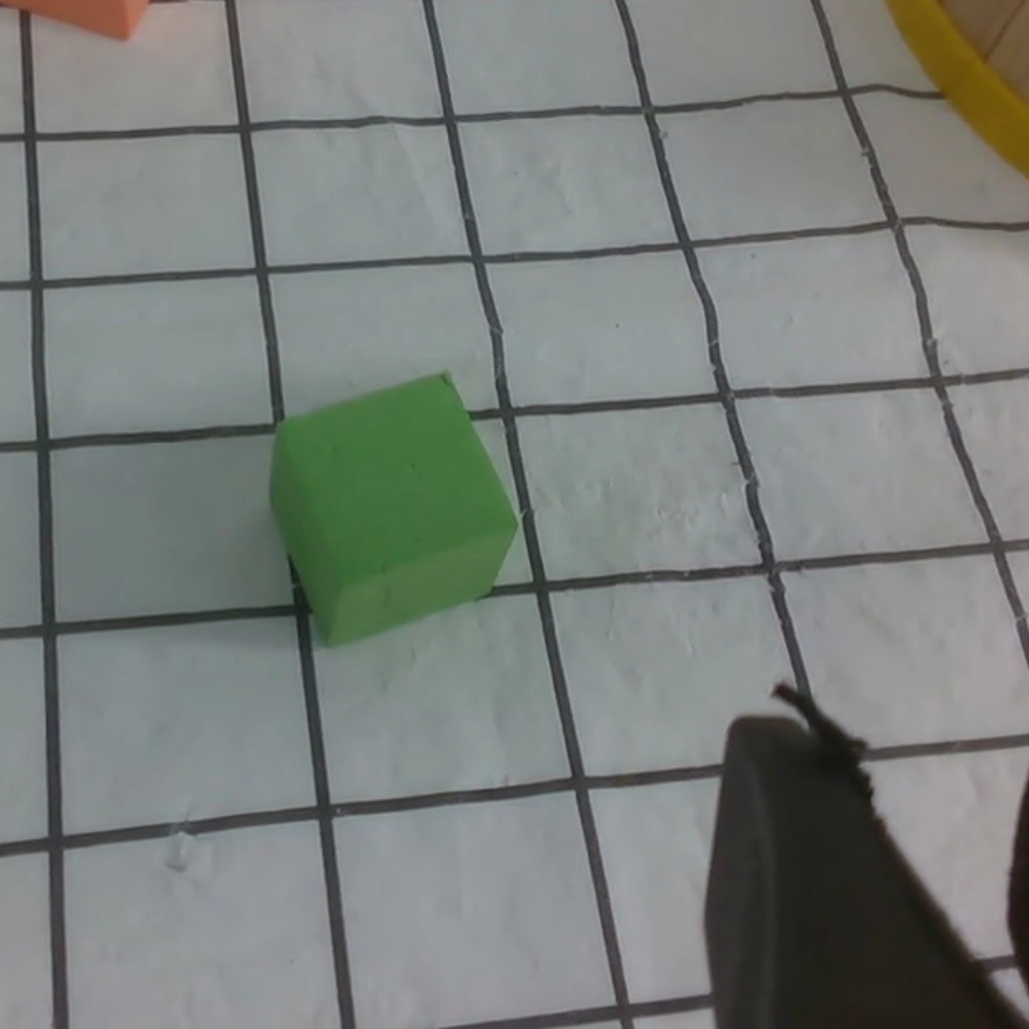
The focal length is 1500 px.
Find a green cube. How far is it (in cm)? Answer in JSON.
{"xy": [390, 507], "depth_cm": 27.0}
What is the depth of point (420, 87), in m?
0.366
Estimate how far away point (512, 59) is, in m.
0.373
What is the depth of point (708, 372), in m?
0.335
